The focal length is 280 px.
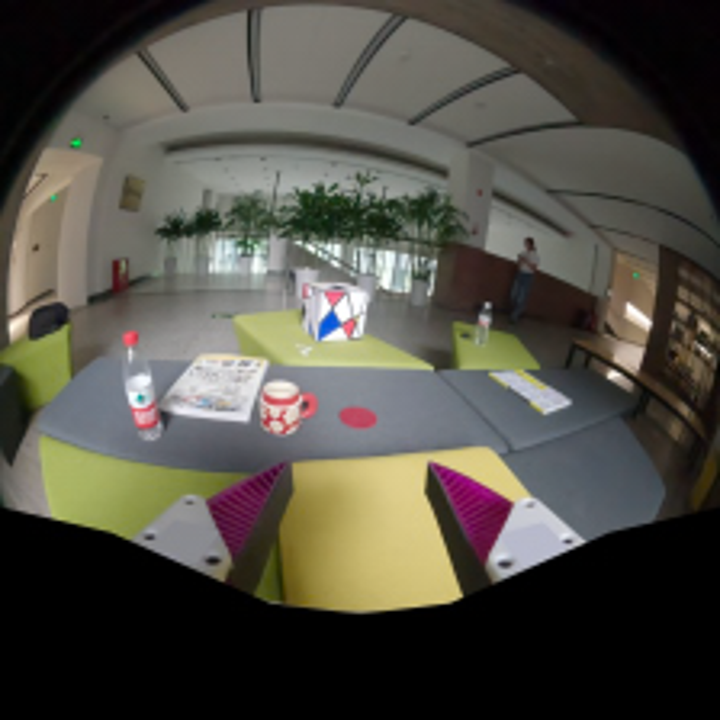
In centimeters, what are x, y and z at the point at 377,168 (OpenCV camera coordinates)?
(41.0, -454.9, 559.6)

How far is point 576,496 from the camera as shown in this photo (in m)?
0.423

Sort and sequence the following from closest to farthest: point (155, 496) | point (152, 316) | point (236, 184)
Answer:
1. point (155, 496)
2. point (152, 316)
3. point (236, 184)

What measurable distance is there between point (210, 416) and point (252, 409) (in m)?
0.105

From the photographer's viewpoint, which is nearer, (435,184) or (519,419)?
(519,419)

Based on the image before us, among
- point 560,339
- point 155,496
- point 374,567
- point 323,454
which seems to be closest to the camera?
point 374,567

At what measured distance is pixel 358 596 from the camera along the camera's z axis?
242 mm

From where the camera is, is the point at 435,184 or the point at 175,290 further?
the point at 435,184

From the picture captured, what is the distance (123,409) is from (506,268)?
5.837 meters

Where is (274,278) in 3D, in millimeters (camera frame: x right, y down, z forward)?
(-1776, -1678, 5482)

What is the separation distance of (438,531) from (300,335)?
959 millimetres

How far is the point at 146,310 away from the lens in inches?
105.80

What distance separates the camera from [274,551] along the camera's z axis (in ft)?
1.004

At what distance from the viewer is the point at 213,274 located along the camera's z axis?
215.01 inches

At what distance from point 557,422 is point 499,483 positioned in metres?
0.488

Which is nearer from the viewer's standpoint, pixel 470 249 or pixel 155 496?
pixel 155 496

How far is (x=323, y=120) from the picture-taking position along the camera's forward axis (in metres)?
3.269

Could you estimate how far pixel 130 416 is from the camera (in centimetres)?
48.7

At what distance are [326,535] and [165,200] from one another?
7236mm

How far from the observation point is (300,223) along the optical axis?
11.150 feet

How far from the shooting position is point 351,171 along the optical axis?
6.197 m

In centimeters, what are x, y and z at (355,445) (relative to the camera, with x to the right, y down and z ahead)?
(-1.1, 18.0, 57.1)

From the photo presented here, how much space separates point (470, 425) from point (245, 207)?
6.195 m
